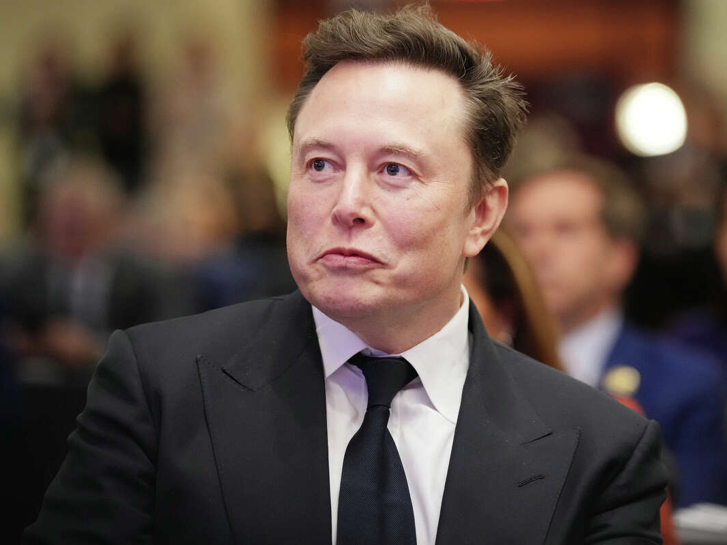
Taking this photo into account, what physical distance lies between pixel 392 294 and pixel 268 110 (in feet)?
67.0

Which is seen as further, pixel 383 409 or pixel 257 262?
pixel 257 262

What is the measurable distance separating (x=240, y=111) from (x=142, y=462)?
19.4m

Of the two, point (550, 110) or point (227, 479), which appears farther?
point (550, 110)

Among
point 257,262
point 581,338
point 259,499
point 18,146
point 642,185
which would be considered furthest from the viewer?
point 18,146

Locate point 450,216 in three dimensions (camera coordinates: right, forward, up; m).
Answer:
(0.17, 4.11, 0.11)

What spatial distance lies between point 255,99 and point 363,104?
20349 mm

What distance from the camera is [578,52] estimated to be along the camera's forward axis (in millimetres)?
24682

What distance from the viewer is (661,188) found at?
13.5 metres

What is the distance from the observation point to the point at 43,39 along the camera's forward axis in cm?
2250

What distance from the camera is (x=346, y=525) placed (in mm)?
3885

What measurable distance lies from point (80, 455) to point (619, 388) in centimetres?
422

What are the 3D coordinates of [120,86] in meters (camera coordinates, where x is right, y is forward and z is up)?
(-2.49, 21.71, 1.91)

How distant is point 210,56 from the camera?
22.9m

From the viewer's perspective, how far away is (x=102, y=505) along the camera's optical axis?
12.4 ft

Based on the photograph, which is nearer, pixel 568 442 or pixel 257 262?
pixel 568 442

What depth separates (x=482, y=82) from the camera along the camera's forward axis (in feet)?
14.0

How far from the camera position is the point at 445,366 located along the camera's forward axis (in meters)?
4.37

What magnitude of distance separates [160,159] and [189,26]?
1.74 meters

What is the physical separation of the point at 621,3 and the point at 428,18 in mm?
19914

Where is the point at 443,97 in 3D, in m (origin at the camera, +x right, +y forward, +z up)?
(0.16, 4.08, 0.34)

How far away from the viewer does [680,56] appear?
22.5 meters

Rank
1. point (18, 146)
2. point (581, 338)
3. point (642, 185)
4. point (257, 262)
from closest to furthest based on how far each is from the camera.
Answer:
point (581, 338), point (257, 262), point (642, 185), point (18, 146)
